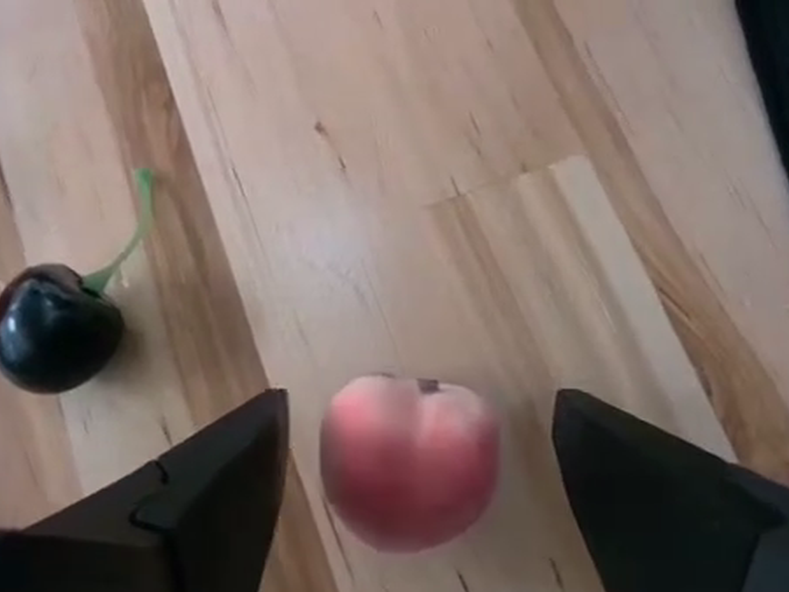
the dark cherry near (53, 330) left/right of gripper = left
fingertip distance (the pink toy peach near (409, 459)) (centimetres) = 1.7
